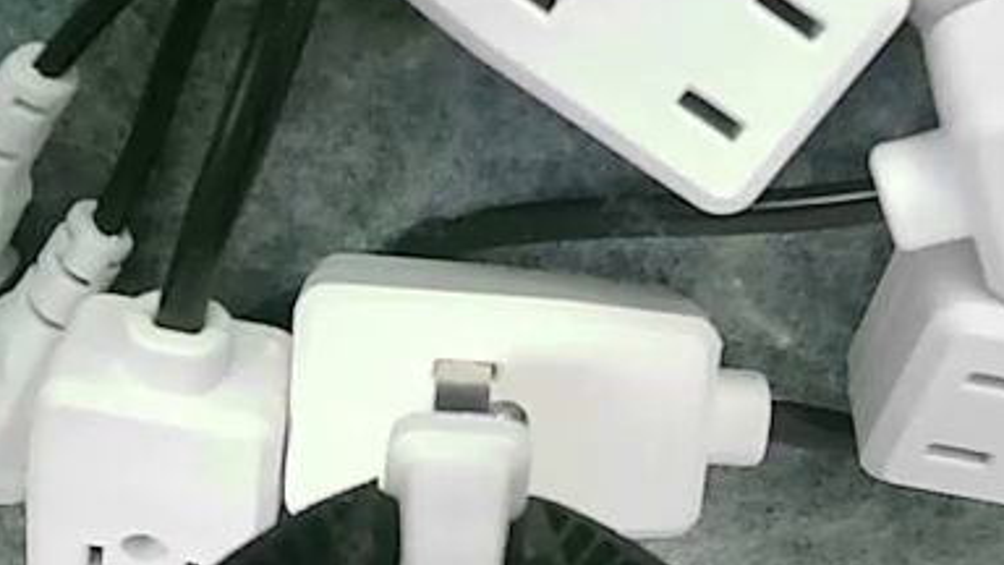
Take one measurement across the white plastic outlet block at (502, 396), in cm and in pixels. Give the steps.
Physical size ≈ 5.9 cm
Endpoints: (292, 378), (769, 419)
Size in pixels = √((769 - 292)² + (419 - 378)²) = 479 px
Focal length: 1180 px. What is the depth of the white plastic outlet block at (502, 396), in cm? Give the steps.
Depth = focal length · physical size / size in pixels = 1180 · 5.9 / 479 = 14.5 cm
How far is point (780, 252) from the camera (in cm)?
14.4
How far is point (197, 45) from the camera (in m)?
0.14
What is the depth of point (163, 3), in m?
0.14
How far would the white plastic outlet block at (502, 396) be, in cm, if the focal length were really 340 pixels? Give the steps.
Depth = focal length · physical size / size in pixels = 340 · 5.9 / 479 = 4.2 cm
